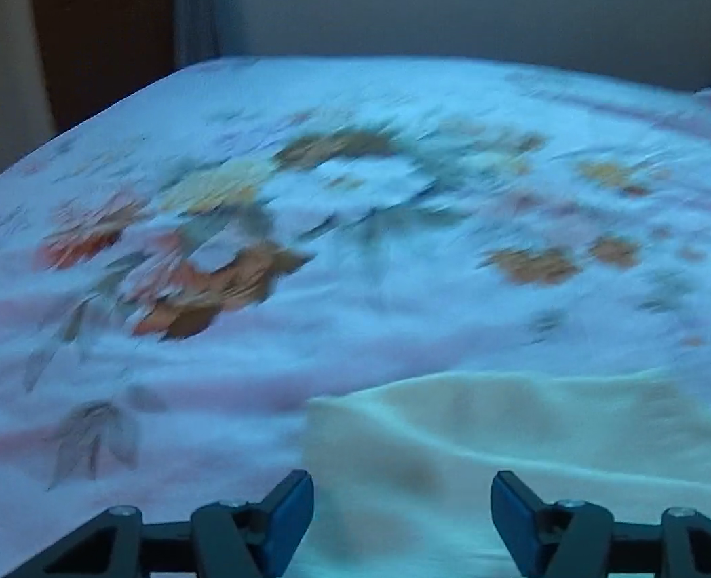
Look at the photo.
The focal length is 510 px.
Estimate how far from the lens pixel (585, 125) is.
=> The z-distance from the camera to pixel (585, 125) is 560 mm.
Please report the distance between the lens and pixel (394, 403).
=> Pixel (394, 403) has a depth from the camera of 212 mm.
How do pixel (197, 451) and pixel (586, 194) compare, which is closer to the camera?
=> Looking at pixel (197, 451) and pixel (586, 194), the camera sits closer to pixel (197, 451).
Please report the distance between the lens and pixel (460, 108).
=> The scene depth at pixel (460, 108) is 614 mm.
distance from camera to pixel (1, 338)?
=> Pixel (1, 338) sits 288 mm from the camera.
